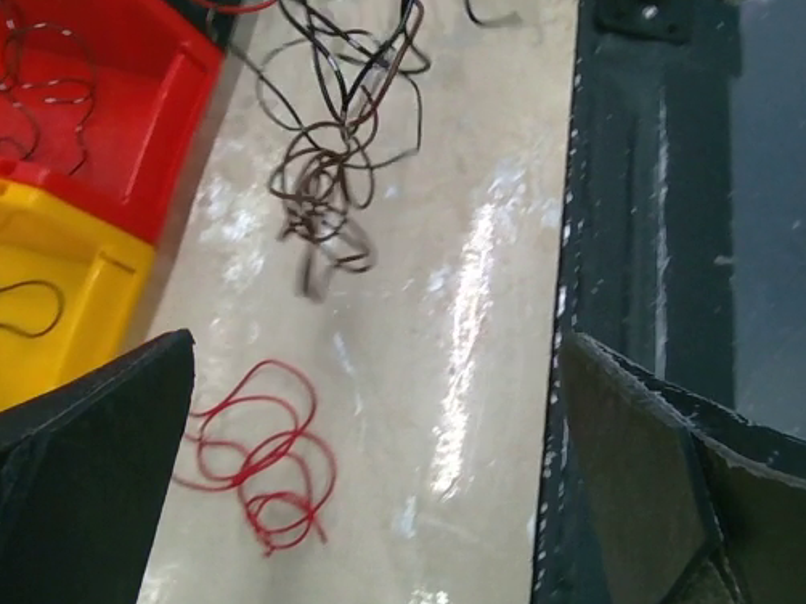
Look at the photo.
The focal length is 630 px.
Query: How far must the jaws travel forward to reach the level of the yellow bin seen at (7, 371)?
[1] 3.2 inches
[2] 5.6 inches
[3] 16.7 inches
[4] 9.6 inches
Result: [1] 3.2 inches
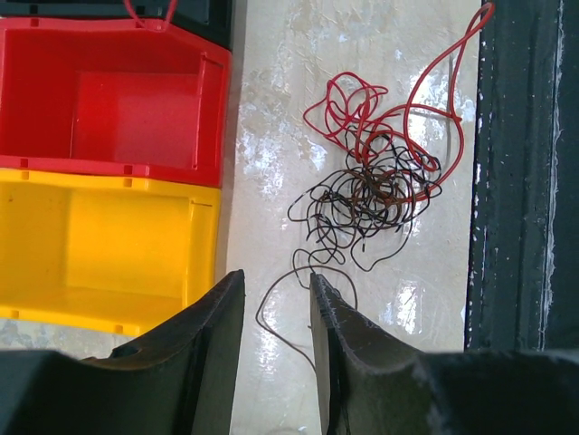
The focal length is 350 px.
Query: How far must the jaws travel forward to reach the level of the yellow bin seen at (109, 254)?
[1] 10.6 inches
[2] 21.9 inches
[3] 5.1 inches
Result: [3] 5.1 inches
